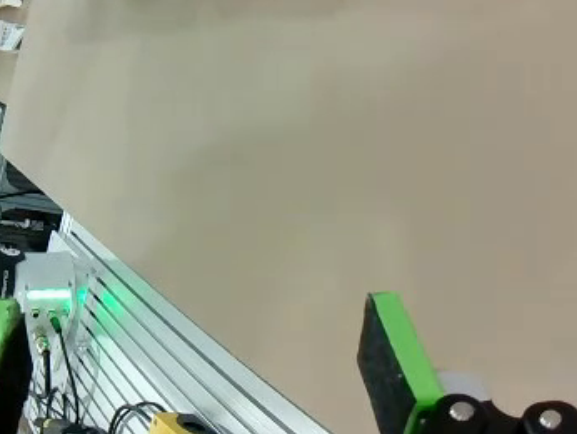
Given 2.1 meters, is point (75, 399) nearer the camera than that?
Yes

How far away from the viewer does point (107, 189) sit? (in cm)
61.5 centimeters

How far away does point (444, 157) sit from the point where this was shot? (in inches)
11.8 inches

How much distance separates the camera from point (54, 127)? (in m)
0.792 meters

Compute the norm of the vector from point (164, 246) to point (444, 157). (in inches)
11.0 inches

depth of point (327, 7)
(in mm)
377 millimeters

